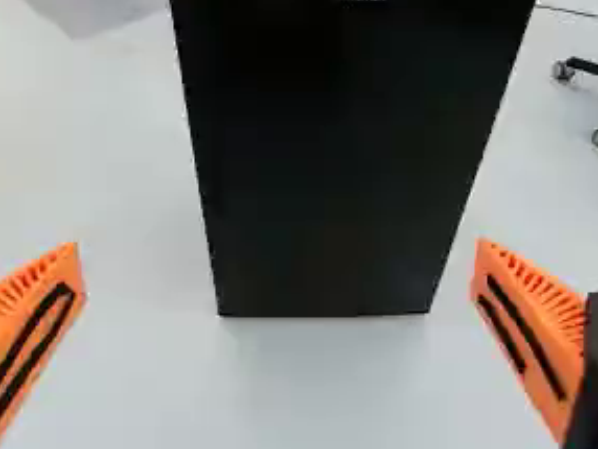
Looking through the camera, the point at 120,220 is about 1314 mm away.
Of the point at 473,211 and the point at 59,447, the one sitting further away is the point at 473,211.
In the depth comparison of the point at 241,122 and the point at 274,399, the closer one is the point at 241,122.
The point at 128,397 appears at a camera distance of 1021 mm.
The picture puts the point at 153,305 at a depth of 1154 mm.
